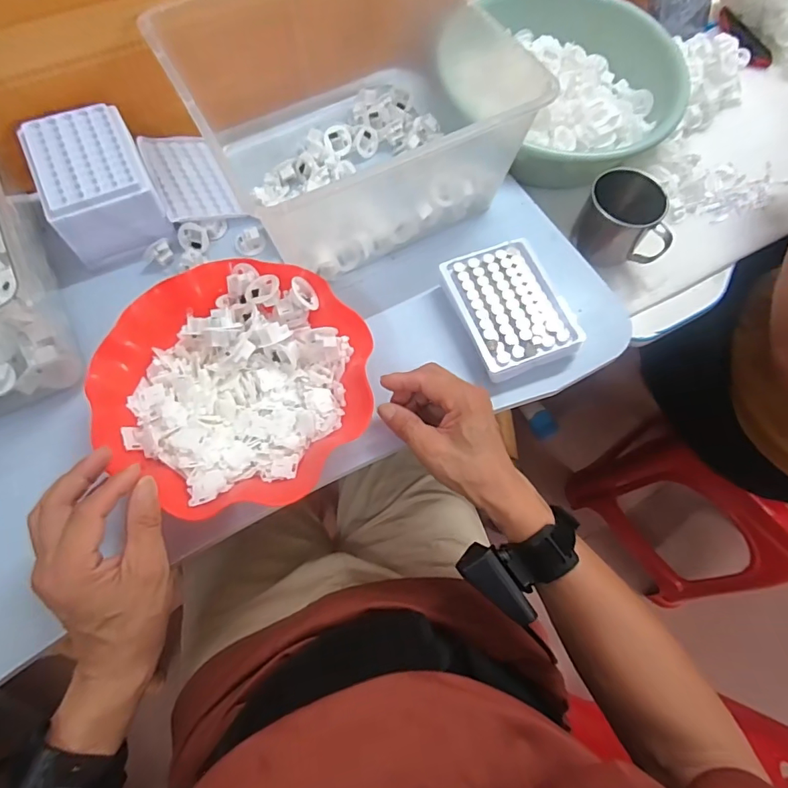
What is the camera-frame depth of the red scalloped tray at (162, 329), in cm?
40.4
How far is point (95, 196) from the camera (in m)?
0.46
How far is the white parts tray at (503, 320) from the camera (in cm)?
47.2
